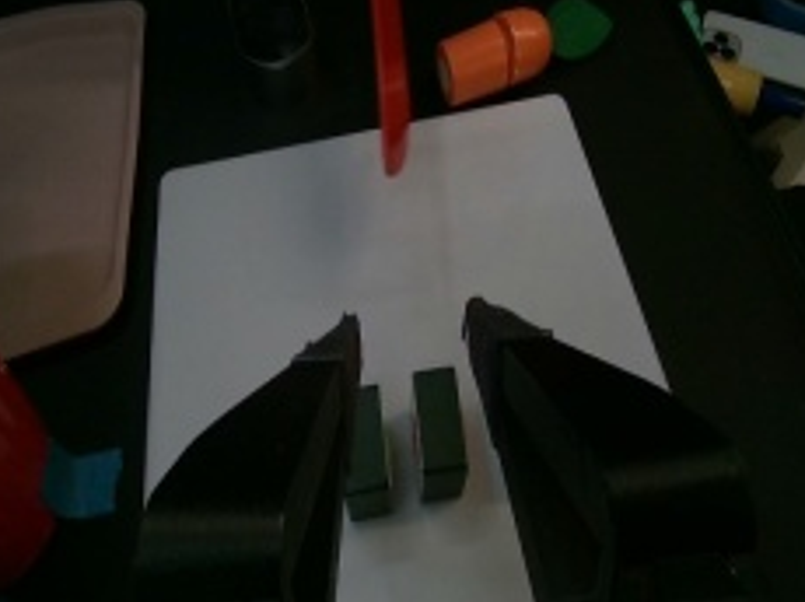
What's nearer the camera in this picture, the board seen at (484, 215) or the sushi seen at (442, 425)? sushi
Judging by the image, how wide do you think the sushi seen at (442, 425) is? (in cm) 2.0
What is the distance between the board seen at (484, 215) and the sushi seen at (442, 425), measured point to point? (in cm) 11.8
